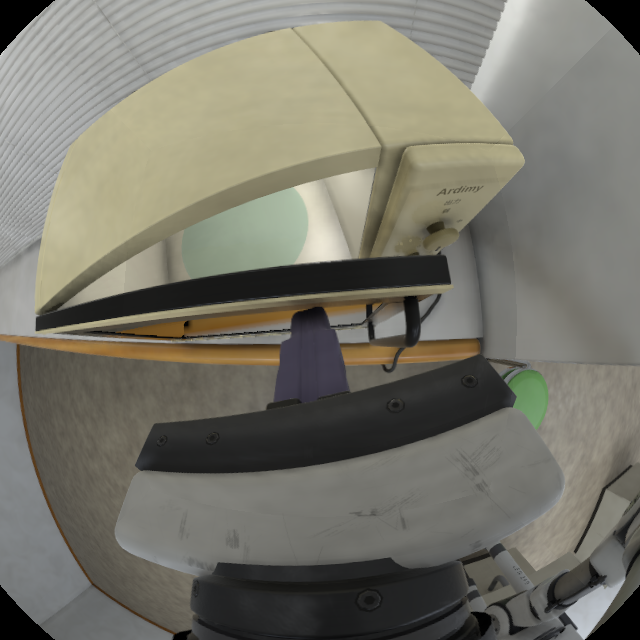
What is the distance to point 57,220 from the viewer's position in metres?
0.149

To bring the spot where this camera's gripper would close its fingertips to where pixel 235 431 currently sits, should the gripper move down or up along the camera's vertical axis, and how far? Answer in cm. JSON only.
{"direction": "down", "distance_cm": 2.9}

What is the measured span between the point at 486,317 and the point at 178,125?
523 mm

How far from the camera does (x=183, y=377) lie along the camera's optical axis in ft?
4.375

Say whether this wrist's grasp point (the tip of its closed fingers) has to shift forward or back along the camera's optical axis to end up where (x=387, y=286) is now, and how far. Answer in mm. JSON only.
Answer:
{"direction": "back", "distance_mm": 36}

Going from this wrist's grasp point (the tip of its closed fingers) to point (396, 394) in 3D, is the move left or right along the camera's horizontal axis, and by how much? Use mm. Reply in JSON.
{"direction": "right", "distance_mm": 24}

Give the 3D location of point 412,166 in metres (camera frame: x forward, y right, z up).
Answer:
(0.127, 0.057, 0.095)

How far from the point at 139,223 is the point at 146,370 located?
1.647m

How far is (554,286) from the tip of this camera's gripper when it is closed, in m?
0.310

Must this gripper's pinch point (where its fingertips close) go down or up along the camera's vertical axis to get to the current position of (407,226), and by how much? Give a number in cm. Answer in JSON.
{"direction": "up", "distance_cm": 8.8}

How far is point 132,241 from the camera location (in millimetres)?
137

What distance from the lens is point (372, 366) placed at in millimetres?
1260

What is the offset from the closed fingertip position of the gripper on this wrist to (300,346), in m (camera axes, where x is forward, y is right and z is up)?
(-0.039, -0.004, -0.010)

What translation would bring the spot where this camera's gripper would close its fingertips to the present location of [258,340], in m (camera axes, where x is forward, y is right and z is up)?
(0.286, -0.105, -0.035)

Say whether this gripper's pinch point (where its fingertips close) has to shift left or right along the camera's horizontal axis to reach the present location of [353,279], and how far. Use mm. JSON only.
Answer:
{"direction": "right", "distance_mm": 21}

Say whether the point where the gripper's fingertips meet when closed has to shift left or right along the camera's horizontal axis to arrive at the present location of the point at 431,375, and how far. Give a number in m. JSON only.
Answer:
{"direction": "right", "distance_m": 0.035}

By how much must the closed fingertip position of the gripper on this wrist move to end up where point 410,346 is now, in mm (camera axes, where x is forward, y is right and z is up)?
(6, 65, -16)

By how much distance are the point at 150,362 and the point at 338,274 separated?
1697 millimetres

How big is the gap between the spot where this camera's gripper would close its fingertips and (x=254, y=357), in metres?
0.312

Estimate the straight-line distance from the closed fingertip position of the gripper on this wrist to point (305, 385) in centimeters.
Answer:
6.5
